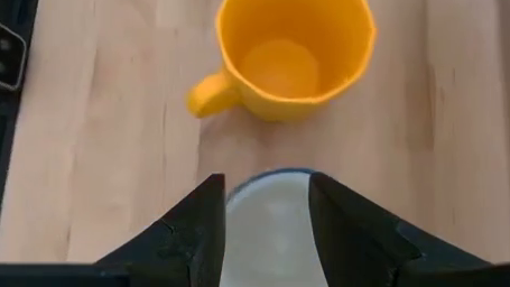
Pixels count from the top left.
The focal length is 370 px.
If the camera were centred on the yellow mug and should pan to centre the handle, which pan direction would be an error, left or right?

Right

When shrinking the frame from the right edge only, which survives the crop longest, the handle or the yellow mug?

The handle

